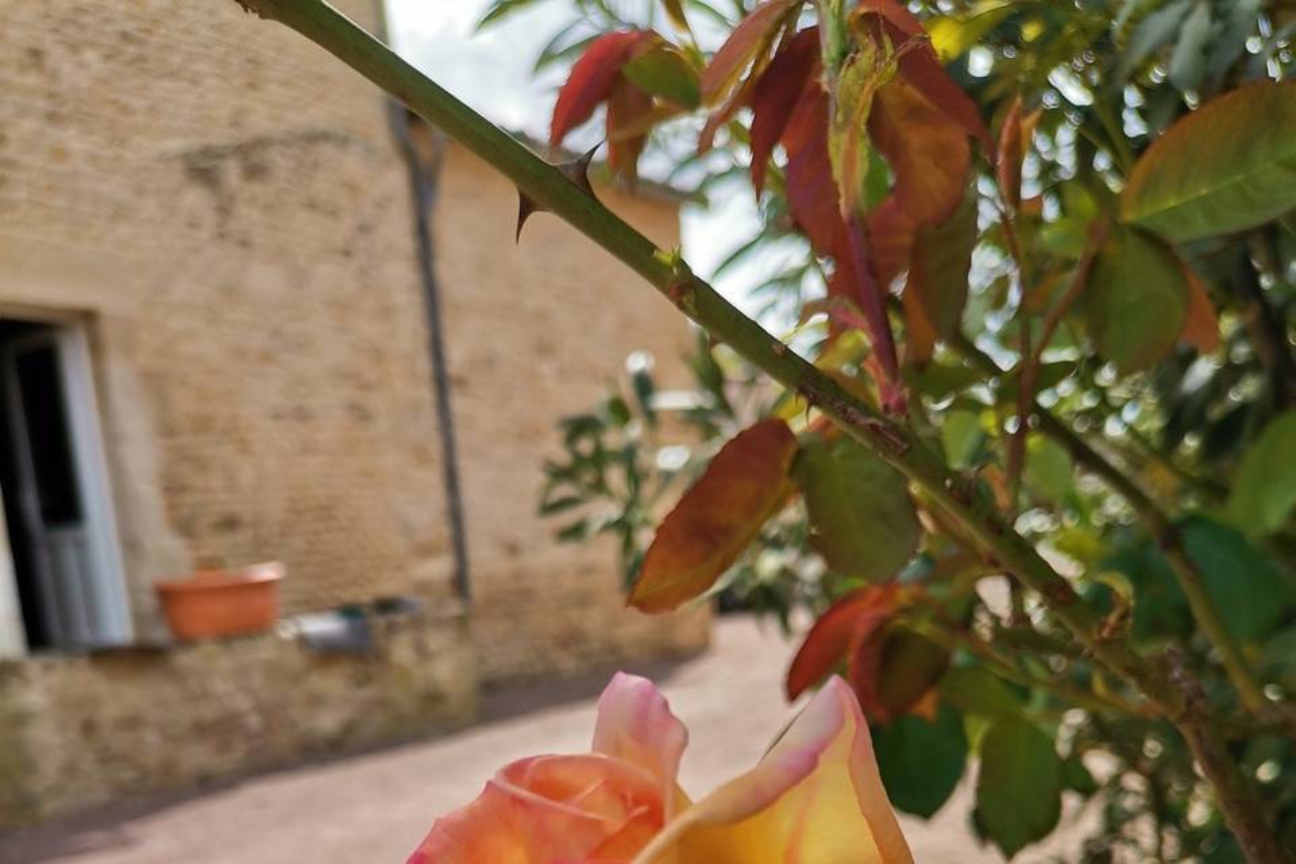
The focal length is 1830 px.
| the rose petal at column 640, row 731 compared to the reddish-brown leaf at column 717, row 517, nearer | The rose petal |
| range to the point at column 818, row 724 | 35.0cm |
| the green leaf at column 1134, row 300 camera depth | 50.8cm |
